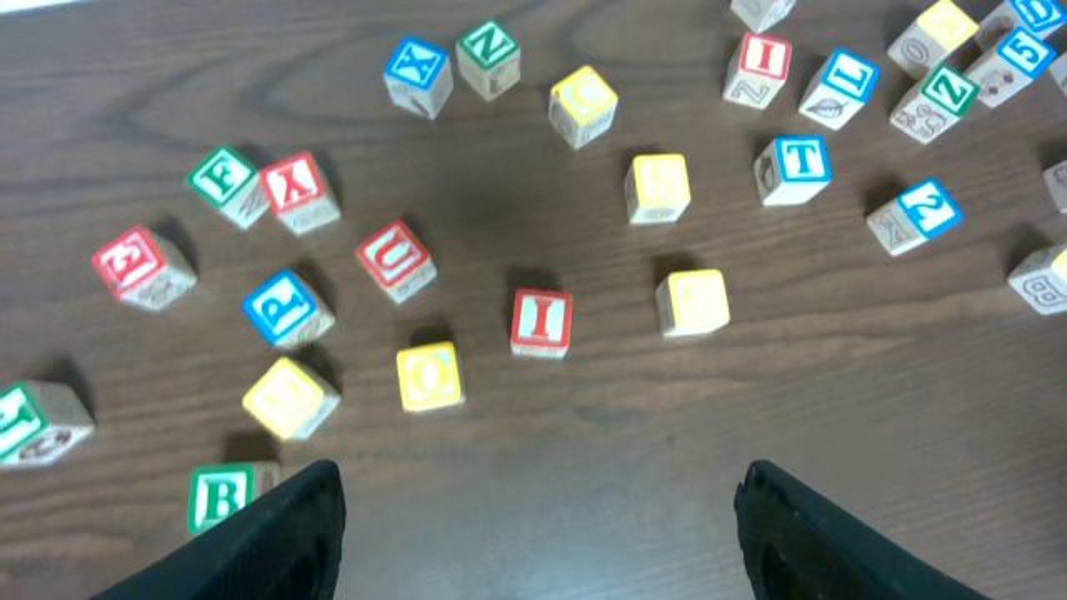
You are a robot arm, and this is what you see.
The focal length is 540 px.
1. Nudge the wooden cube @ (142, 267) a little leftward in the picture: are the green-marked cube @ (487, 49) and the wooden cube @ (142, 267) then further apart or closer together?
further apart
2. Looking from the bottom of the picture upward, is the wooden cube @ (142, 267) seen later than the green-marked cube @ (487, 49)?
no
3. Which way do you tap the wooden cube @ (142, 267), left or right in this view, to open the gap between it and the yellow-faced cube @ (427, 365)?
left
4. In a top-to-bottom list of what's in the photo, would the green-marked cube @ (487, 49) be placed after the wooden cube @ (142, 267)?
no
